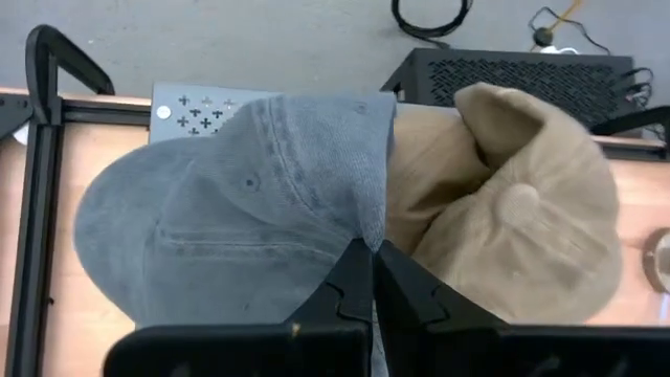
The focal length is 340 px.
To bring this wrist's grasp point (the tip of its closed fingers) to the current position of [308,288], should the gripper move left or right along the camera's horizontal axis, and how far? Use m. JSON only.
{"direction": "left", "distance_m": 0.021}

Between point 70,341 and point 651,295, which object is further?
point 651,295

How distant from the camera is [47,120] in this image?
0.33 metres

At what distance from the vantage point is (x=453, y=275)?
130 mm

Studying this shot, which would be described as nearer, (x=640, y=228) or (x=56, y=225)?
(x=56, y=225)

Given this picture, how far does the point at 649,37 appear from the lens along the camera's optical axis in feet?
5.23

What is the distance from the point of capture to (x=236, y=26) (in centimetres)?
117.5

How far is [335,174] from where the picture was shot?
0.10 meters

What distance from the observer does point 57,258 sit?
338 millimetres

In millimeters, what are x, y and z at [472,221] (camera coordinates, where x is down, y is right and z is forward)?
(11, 51, 127)

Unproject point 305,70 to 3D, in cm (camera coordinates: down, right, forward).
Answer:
(-43.6, -11.7, 121.7)

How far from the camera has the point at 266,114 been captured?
0.12 m

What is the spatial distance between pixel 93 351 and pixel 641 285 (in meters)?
0.70

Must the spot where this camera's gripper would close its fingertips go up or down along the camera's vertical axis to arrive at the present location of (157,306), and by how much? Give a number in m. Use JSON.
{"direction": "down", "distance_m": 0.028}

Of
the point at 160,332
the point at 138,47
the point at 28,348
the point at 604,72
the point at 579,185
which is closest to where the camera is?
the point at 160,332

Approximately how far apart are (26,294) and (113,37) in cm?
108.2

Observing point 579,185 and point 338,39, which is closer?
point 579,185

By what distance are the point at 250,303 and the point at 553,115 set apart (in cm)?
13.3

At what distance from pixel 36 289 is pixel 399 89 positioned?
77.2cm

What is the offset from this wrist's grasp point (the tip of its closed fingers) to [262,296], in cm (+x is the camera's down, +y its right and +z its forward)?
(2.0, -3.8, 1.6)

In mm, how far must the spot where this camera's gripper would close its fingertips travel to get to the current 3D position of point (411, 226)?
65

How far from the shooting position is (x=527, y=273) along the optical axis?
0.14 meters

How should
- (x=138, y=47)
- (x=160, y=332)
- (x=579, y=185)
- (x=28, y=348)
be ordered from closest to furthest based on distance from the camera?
(x=160, y=332)
(x=579, y=185)
(x=28, y=348)
(x=138, y=47)

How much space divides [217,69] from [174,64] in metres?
0.14

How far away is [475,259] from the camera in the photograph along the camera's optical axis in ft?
0.43

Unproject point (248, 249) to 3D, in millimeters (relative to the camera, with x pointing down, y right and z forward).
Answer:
(21, -33, 124)

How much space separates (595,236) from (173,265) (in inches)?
6.66
